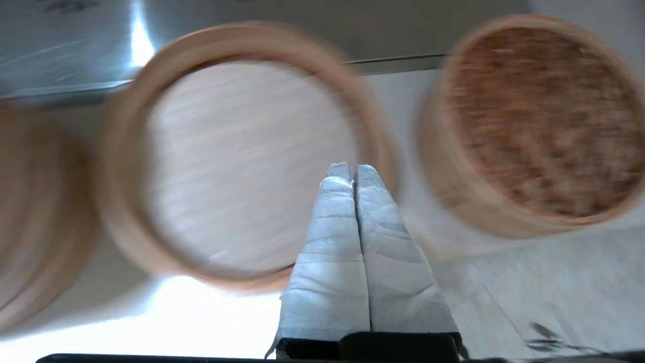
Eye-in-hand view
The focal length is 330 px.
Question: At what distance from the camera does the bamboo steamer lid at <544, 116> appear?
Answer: 15.5 inches

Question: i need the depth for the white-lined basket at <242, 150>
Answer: 13.9 inches

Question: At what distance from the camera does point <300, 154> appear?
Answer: 14.1 inches

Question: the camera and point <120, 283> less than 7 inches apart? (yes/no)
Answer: No

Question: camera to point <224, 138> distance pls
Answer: 14.0 inches

